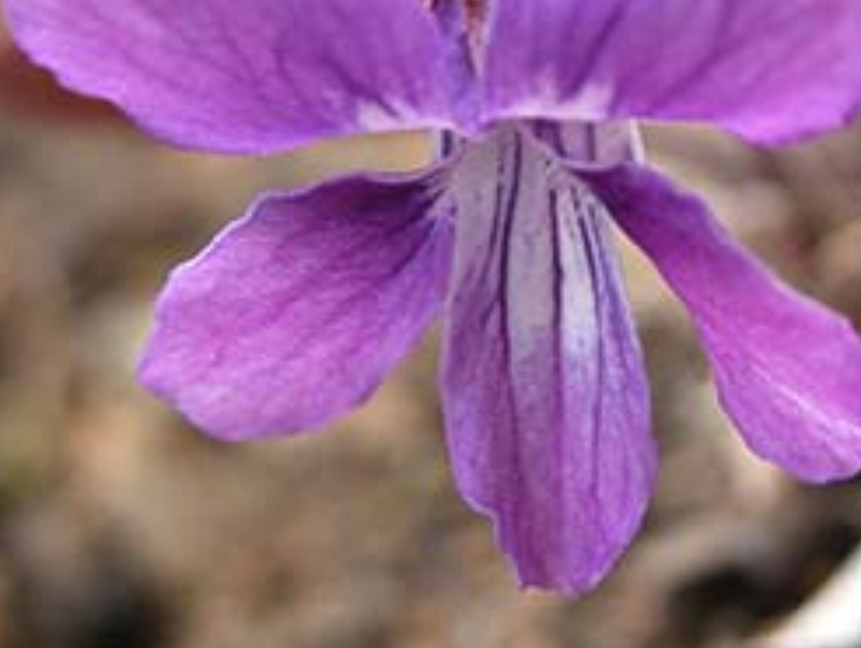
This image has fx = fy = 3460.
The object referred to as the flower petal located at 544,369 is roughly 0.4 inches long.
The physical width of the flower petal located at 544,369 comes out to 0.2 inches.
